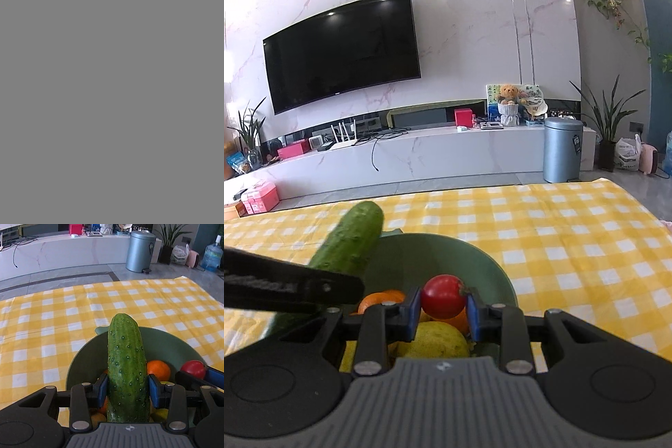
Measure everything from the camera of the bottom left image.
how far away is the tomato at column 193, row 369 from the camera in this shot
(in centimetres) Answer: 16.2
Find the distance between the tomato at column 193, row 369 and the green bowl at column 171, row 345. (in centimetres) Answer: 9.2
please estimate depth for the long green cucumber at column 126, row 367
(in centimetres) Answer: 13.2
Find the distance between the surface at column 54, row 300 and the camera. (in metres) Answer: 0.425
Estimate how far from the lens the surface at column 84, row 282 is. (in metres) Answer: 1.319
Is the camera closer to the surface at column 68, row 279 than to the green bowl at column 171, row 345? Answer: No.
